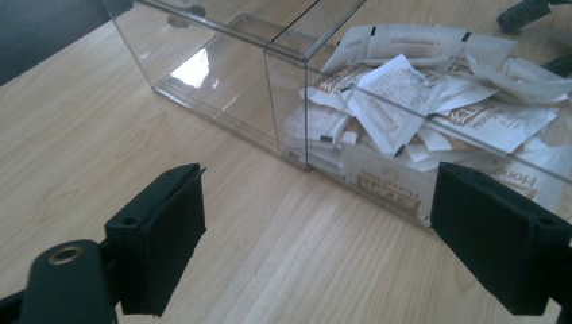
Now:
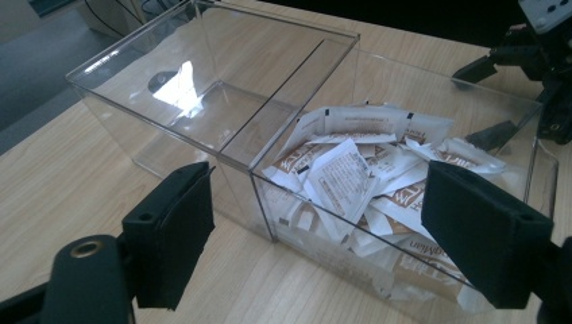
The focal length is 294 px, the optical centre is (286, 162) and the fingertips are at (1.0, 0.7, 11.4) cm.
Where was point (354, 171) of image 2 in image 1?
[408, 85]
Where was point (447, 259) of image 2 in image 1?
[509, 179]
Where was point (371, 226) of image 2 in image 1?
[427, 141]
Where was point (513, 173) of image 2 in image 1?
out of view
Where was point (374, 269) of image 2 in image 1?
[426, 188]
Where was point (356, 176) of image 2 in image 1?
[411, 89]
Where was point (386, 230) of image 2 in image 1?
[444, 145]
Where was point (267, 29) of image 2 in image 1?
out of view
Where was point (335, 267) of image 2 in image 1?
[376, 194]
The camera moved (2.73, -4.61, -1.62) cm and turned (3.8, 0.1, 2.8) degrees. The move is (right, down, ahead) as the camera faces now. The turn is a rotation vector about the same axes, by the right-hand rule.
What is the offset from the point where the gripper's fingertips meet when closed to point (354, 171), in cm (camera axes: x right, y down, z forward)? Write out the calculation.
In image 1: (408, 85)
Lens distortion: small
With the camera's turn undone = (408, 85) rotated by (-3.8, -0.1, -2.8) degrees = (402, 100)
Shift in y = 100 − 171 = -71 px
Pixels from centre = 100 − 162 = -62 px
Depth = (focal length × move down − pixels from centre × move ahead) / shift = (294 × (-4.61) − (-62) × (-1.62)) / (-71) = (-1355.34 − 100.44) / (-71) = -1455.78 / (-71) = 20.5 cm
Right of the camera = (x − centre x) × depth / focal length = (354 − 286) × 20.5 / 294 = 4.7 cm
Down from the camera = (y − centre y) × depth / focal length = (171 − 162) × 20.5 / 294 = 0.6 cm
From the fingertips = (right, down, depth) − fingertips = (4.7, 0.6, 20.5) − (1.0, 0.7, 11.4) = (3.7, -0.1, 9.1) cm
Between the fingers? no
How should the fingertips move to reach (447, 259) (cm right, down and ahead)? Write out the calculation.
In image 1: (509, 179)
Lens distortion: small
With the camera's turn undone = (509, 179) rotated by (-3.8, -0.1, -2.8) degrees = (510, 188)
Shift in y = 188 − 259 = -71 px
Pixels from centre = 188 − 162 = 26 px
Depth = (focal length × move down − pixels from centre × move ahead) / shift = (294 × (-4.61) − 26 × (-1.62)) / (-71) = (-1355.34 − (-42.12)) / (-71) = -1313.22 / (-71) = 18.5 cm
Right of the camera = (x − centre x) × depth / focal length = (447 − 286) × 18.5 / 294 = 10.1 cm
Down from the camera = (y − centre y) × depth / focal length = (259 − 162) × 18.5 / 294 = 6.1 cm
From the fingertips = (right, down, depth) − fingertips = (10.1, 6.1, 18.5) − (1.0, 0.7, 11.4) = (9.1, 5.4, 7.1) cm
Between the fingers? no
